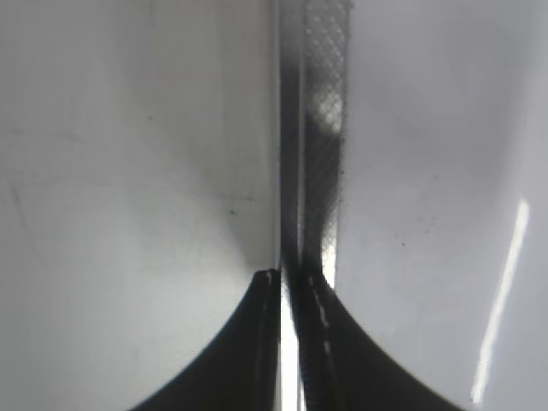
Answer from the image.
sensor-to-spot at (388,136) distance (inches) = 4.4
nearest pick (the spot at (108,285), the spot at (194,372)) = spot at (194,372)
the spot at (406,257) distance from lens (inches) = 5.0
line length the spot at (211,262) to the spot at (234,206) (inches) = 0.8
